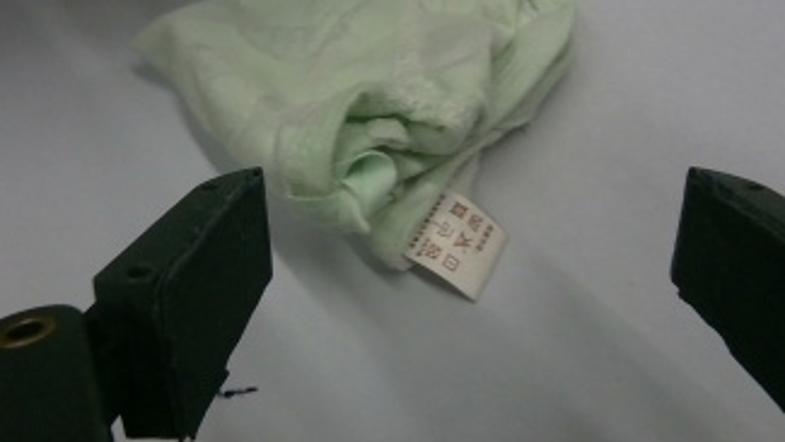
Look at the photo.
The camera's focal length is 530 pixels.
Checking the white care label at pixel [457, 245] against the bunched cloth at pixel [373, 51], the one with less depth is the white care label.
